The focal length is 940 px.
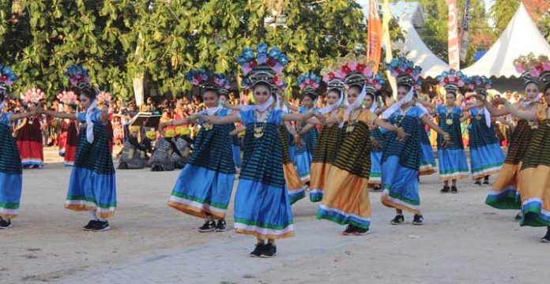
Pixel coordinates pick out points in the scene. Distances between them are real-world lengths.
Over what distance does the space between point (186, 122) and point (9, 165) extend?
2.74 metres

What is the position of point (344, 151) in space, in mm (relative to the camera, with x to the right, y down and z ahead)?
(777, 111, 10594)

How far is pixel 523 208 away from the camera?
1034 cm

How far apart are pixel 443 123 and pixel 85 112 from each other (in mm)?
7841

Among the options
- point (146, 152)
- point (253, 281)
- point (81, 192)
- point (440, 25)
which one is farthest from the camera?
point (440, 25)

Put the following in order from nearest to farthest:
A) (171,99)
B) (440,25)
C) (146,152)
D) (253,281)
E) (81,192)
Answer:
(253,281), (81,192), (146,152), (171,99), (440,25)

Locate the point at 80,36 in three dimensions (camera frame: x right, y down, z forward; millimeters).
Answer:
(-6425, -3480, 31078)

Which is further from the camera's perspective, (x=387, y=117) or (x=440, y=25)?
(x=440, y=25)

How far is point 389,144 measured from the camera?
12195mm

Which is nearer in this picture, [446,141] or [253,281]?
[253,281]

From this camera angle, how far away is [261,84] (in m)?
9.42

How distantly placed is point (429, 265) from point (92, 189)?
4.44 m

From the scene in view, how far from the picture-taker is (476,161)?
691 inches

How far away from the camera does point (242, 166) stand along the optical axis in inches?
375

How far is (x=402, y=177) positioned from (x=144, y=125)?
509 inches

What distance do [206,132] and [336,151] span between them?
176cm

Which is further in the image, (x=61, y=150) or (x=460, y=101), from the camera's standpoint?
(x=61, y=150)

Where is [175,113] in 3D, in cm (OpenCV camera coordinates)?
(-288, -84, 2739)

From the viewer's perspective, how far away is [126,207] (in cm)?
1386

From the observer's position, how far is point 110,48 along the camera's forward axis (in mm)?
32125

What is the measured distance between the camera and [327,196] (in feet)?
34.8

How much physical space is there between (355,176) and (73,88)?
2368 centimetres

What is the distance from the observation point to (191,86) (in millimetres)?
31047
